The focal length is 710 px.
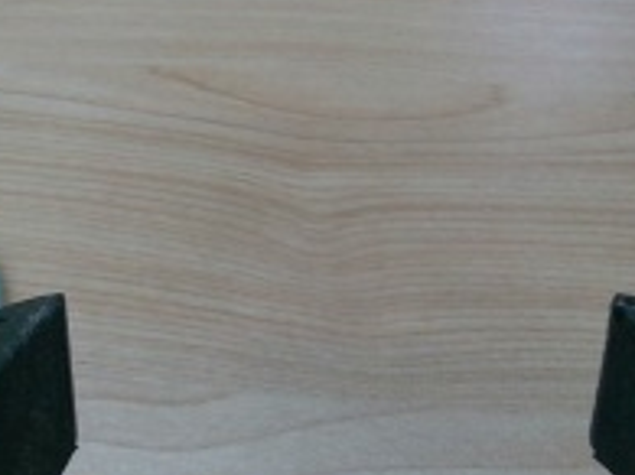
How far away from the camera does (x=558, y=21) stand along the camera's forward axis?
8.54 inches

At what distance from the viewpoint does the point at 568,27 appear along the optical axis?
0.706ft

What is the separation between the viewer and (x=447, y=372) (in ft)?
0.49

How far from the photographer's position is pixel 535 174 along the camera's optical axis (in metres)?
0.18

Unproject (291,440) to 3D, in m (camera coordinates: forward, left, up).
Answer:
(0.140, 0.005, -0.041)

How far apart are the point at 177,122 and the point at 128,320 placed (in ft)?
0.20

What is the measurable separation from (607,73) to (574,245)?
6.2cm

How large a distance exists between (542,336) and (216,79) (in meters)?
0.11

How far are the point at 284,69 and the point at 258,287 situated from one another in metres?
0.07

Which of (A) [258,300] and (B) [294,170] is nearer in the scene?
(A) [258,300]

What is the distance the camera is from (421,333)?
0.15 metres

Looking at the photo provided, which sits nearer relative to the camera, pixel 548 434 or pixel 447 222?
pixel 548 434

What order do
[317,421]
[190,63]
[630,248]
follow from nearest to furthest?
[317,421], [630,248], [190,63]

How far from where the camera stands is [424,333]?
155 millimetres

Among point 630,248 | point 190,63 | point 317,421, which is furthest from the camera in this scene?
point 190,63

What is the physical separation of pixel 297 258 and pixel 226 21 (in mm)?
85

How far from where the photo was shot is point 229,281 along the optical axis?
161 mm

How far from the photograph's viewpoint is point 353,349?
0.500 feet

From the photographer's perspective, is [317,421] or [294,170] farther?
[294,170]

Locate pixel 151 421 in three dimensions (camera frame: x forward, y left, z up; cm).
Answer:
(14.1, 3.4, -3.8)

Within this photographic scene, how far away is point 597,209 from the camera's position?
6.97 inches

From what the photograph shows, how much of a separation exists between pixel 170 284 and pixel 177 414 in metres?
0.03

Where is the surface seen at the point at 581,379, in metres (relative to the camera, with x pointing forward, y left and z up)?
(0.151, -0.056, -0.030)
